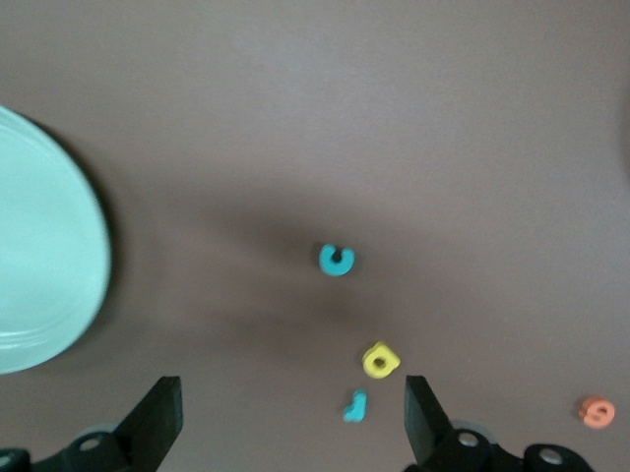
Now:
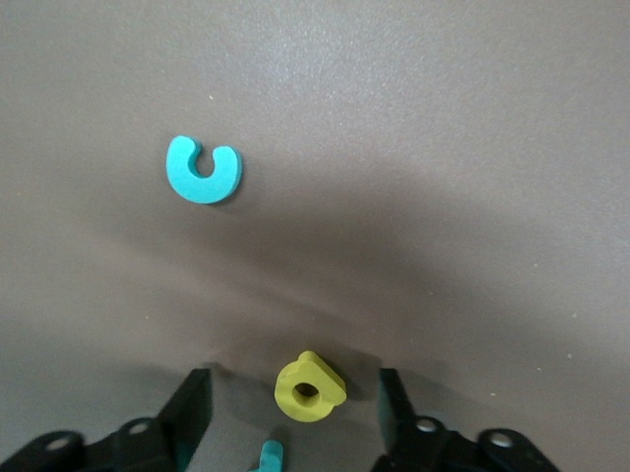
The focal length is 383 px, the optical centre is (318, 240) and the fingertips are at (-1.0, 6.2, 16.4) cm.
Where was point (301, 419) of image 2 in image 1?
[376, 377]
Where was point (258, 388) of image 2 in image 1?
[353, 361]
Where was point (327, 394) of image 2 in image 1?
[389, 363]
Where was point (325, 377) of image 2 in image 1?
[389, 354]
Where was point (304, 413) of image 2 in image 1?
[377, 373]
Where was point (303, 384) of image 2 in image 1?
[377, 358]
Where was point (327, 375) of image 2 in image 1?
[390, 353]
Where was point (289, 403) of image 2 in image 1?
[370, 369]
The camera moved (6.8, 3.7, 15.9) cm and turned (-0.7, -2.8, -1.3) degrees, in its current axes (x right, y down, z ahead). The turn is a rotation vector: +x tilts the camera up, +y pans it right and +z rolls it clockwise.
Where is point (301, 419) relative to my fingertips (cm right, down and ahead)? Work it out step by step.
Match in image 1: (376, 377)
Lens distortion: small
Corrected for the turn = (376, 377) rotated by (0.7, 2.8, 1.3) degrees = (392, 374)
Parallax in x = 392 - 301 = 91 px
Pixels from centre = 392 - 318 = 74 px
Depth = (focal length × move right - pixels from centre × move ahead) / parallax = (383 × 6.8 - 74 × 15.9) / 91 = (2604.4 - 1176.6) / 91 = 1427.8 / 91 = 15.7 cm
Right of the camera = (x - centre x) × depth / focal length = (301 - 318) × 15.7 / 383 = -0.7 cm
Down from the camera = (y - centre y) × depth / focal length = (419 - 240) × 15.7 / 383 = 7.3 cm
From the fingertips = (right, down, depth) - fingertips = (-0.7, 7.3, 15.7) - (-1.0, 6.2, 16.4) = (0.3, 1.1, -0.7) cm
Between the fingers? maybe
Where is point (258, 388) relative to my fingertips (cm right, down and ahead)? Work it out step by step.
Match in image 1: (353, 361)
Lens distortion: small
Corrected for the turn = (353, 361) rotated by (0.7, 2.8, 1.3) degrees = (369, 357)
Parallax in x = 369 - 258 = 111 px
Pixels from centre = 369 - 318 = 51 px
Depth = (focal length × move right - pixels from centre × move ahead) / parallax = (383 × 6.8 - 51 × 15.9) / 111 = (2604.4 - 810.9) / 111 = 1793.5 / 111 = 16.2 cm
Right of the camera = (x - centre x) × depth / focal length = (258 - 318) × 16.2 / 383 = -2.5 cm
Down from the camera = (y - centre y) × depth / focal length = (388 - 240) × 16.2 / 383 = 6.3 cm
From the fingertips = (right, down, depth) - fingertips = (-2.5, 6.3, 16.2) - (-1.0, 6.2, 16.4) = (-1.5, 0.1, -0.2) cm
Between the fingers? yes
